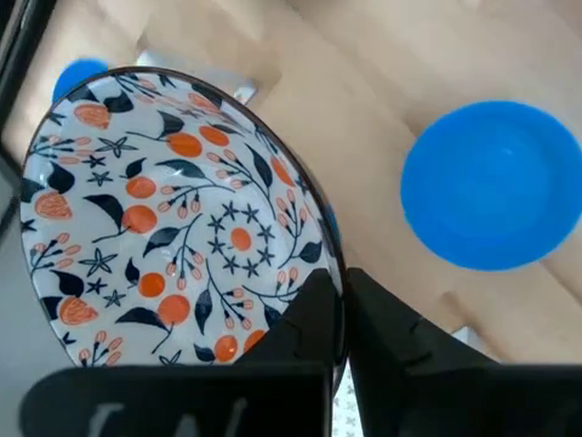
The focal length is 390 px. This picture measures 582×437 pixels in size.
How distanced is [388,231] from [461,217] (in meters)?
0.063

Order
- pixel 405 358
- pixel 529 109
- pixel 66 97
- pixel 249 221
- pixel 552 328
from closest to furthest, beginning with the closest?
pixel 405 358, pixel 66 97, pixel 249 221, pixel 529 109, pixel 552 328

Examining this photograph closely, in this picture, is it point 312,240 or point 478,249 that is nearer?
point 312,240

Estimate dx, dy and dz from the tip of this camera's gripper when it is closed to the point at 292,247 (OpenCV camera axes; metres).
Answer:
(-0.013, -0.010, 0.034)

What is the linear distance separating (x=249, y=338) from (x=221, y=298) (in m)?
0.021

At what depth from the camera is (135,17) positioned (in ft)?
1.367

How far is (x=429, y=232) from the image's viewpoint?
30.4cm

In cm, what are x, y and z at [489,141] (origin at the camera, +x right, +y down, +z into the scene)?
(15.4, -6.0, 29.8)

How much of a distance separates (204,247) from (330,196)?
21.9cm

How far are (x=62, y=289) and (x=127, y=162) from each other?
5.3cm

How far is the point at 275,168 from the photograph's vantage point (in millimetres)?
126

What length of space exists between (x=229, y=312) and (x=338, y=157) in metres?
0.227

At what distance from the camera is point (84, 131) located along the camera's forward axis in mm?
132

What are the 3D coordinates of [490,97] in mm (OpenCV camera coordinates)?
(154, -93, 296)

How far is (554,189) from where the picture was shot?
0.922 feet

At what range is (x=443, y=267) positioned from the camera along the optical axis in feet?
1.104

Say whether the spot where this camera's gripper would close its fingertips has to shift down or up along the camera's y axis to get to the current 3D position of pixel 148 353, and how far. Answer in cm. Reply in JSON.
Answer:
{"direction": "down", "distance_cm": 3.3}

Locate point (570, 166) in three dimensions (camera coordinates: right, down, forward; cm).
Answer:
(18.9, -3.5, 25.7)

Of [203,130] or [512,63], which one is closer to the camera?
[203,130]

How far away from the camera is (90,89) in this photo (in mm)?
118

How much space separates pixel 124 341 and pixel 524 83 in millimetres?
311

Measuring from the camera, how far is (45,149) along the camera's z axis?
0.428ft

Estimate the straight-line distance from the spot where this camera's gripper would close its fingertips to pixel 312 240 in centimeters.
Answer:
2.7

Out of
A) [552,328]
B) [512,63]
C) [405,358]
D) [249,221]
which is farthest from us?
[552,328]

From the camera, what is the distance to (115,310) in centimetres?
15.7

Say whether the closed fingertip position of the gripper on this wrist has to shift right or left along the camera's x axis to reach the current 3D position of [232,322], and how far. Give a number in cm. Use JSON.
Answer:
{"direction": "left", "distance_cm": 3.8}
